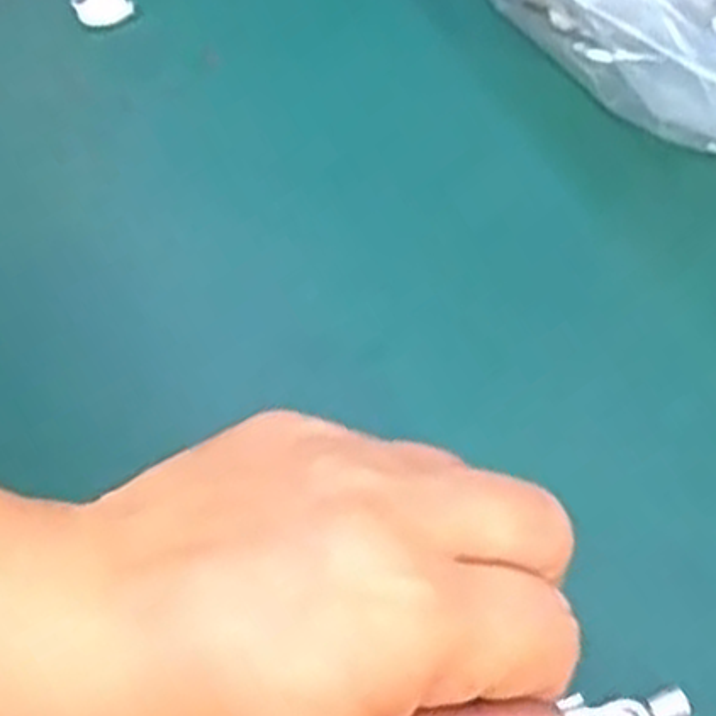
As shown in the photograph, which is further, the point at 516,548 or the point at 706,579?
the point at 706,579

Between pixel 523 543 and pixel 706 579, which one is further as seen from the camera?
pixel 706 579

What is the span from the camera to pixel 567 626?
0.749 ft

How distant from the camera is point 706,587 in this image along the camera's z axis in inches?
10.84

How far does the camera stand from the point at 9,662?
0.680 ft

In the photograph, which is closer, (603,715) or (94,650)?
(94,650)

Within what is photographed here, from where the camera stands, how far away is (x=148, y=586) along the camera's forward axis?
0.212 meters

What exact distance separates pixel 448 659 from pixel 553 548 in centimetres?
4.1

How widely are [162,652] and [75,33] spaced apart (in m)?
0.208

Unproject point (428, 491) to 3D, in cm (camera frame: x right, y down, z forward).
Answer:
(1.3, 2.4, 22.2)

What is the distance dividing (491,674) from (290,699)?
0.117 ft

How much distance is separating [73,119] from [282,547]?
0.569 ft

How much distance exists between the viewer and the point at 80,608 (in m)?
0.212

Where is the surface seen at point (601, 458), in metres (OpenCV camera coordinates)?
(0.057, 0.024, 0.290)

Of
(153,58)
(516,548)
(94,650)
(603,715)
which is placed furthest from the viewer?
(153,58)

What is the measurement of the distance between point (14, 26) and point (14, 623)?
0.204m

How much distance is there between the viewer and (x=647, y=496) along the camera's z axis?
0.285 metres

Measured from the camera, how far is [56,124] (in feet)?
1.117

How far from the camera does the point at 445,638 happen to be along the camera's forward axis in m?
0.204

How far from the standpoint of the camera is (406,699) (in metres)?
0.206

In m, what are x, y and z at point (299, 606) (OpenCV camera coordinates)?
(-0.010, 0.041, 0.204)

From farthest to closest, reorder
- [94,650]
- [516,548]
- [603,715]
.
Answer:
[603,715] → [516,548] → [94,650]

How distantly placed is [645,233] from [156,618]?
0.169 meters
